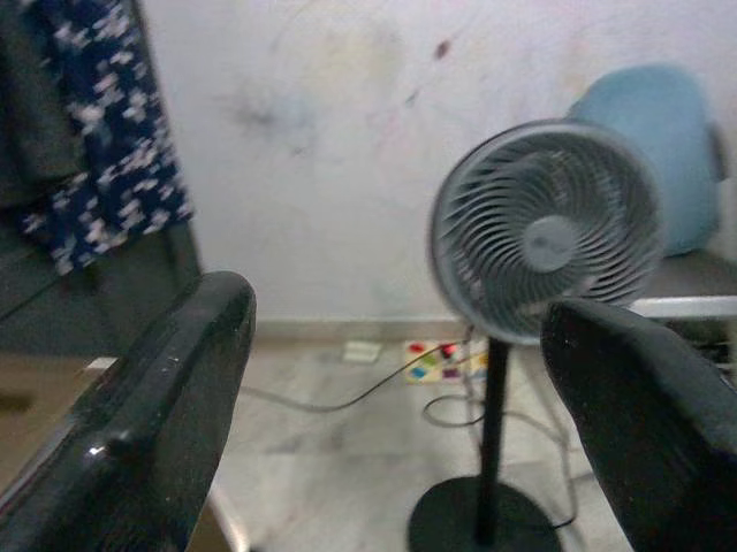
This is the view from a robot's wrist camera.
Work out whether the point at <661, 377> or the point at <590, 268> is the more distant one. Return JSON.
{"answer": "point at <590, 268>"}
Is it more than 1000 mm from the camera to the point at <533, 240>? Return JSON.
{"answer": false}
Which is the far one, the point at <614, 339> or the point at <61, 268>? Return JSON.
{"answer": "point at <61, 268>"}
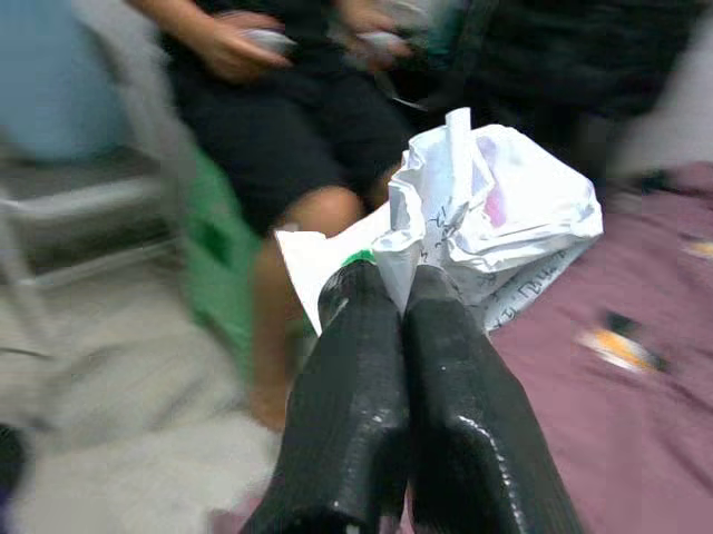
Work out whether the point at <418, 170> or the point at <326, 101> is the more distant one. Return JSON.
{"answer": "point at <326, 101>"}
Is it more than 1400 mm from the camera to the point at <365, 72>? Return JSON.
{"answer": false}
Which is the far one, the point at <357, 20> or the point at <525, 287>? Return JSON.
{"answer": "point at <357, 20>"}
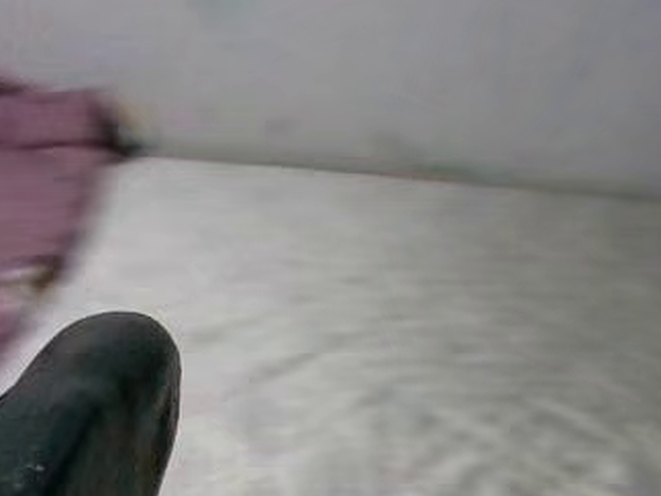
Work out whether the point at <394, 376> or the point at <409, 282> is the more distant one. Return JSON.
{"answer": "point at <409, 282>"}
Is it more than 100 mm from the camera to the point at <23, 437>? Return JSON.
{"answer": false}
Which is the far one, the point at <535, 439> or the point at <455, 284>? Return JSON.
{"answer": "point at <455, 284>"}
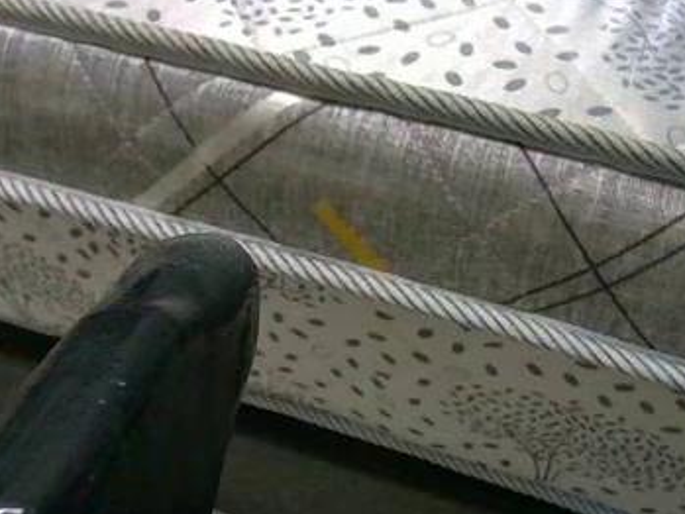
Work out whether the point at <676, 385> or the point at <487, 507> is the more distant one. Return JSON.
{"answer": "point at <487, 507>"}
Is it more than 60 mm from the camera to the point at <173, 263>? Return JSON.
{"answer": true}
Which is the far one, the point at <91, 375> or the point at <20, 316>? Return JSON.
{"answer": "point at <20, 316>"}
